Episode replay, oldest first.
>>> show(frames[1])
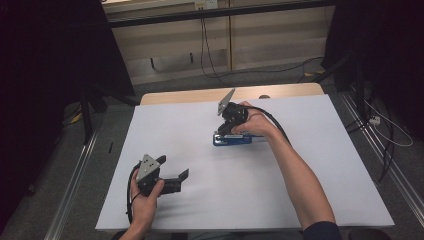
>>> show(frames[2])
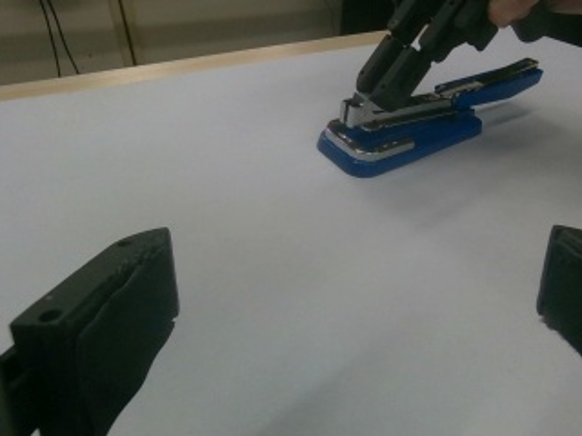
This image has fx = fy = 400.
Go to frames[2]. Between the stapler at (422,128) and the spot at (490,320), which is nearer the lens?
the spot at (490,320)
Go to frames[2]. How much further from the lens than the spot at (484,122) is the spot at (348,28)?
roughly 1.130 m
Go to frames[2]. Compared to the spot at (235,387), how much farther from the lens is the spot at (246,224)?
roughly 0.071 m
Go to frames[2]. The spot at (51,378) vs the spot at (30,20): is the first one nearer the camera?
yep
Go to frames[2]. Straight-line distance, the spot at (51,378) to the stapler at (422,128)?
roughly 0.275 m
